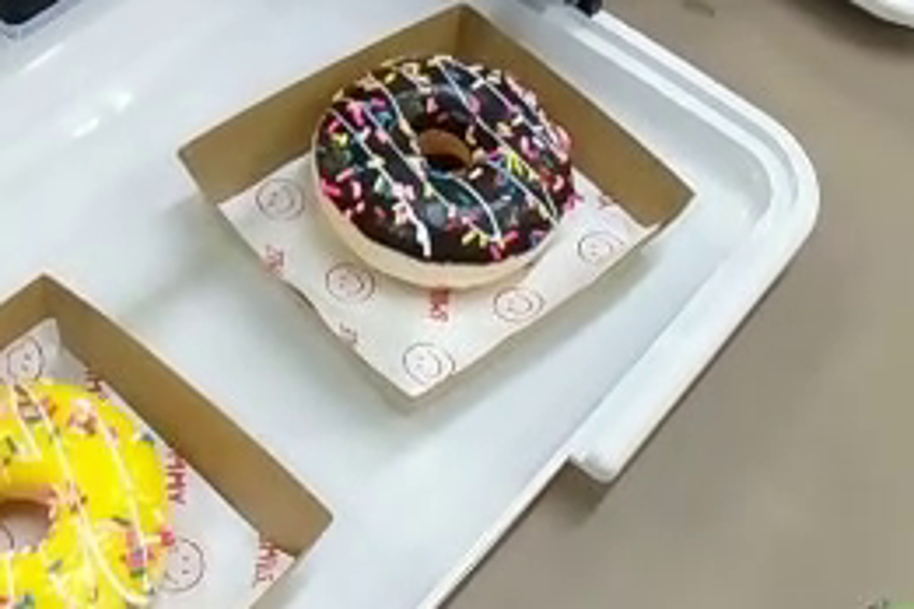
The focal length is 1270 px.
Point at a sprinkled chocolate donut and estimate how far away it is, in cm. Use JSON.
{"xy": [439, 162], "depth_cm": 45.1}
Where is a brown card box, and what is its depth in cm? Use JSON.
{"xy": [183, 418], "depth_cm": 38.7}
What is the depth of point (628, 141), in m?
0.474
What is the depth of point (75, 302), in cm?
39.1
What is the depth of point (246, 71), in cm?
50.4
